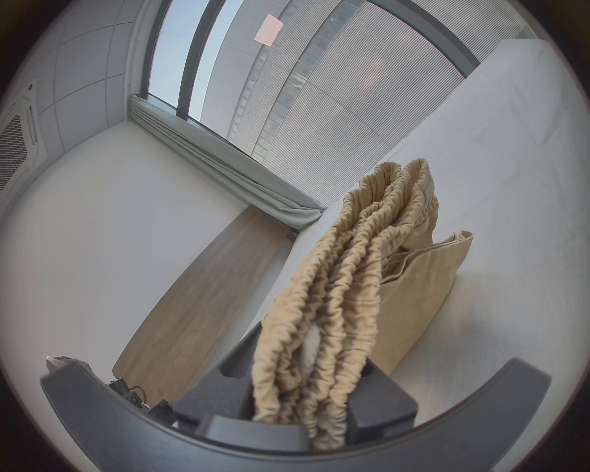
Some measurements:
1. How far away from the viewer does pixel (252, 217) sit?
47.2 inches
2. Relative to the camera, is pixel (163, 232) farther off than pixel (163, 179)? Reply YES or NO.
NO
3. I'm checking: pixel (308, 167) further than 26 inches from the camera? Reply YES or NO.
YES
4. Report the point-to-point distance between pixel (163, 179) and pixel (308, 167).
45.5 inches
